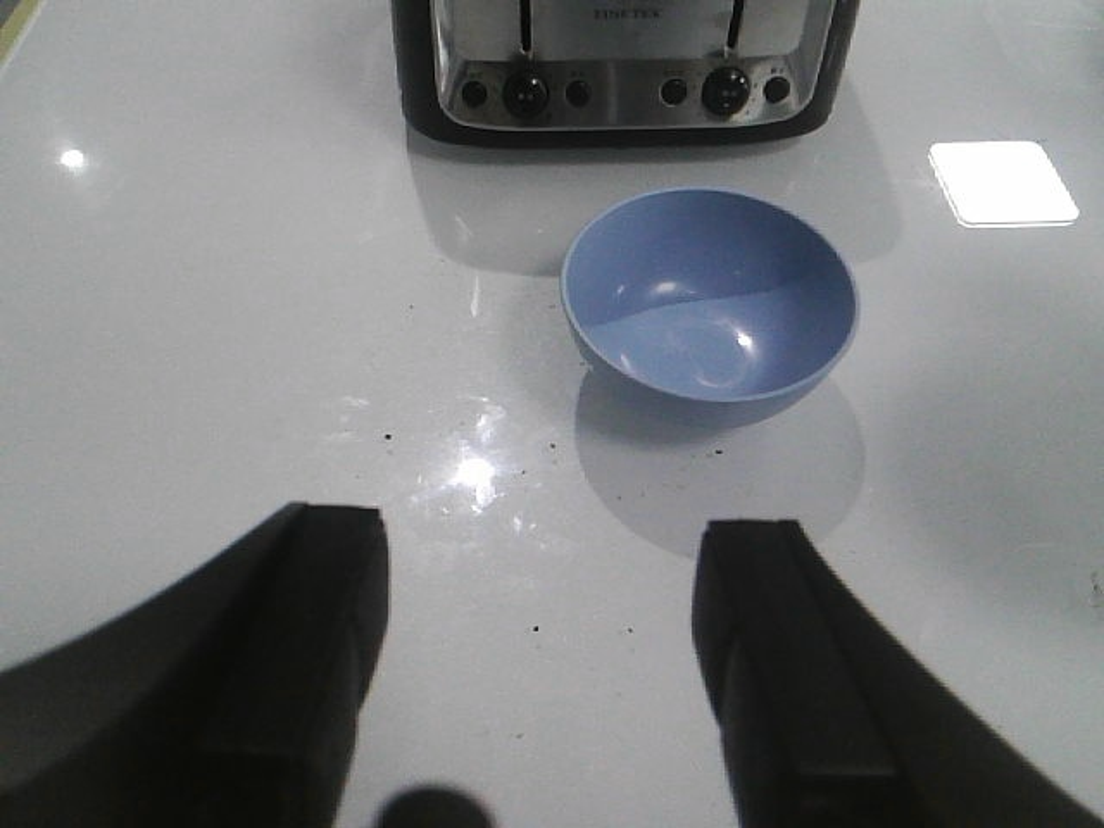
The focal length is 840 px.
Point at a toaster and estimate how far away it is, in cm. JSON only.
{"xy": [495, 73], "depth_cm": 48.5}
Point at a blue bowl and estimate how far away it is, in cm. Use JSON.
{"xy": [708, 297], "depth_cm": 44.8}
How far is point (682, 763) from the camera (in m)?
0.314
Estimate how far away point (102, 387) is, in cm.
42.1
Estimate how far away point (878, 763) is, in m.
0.073
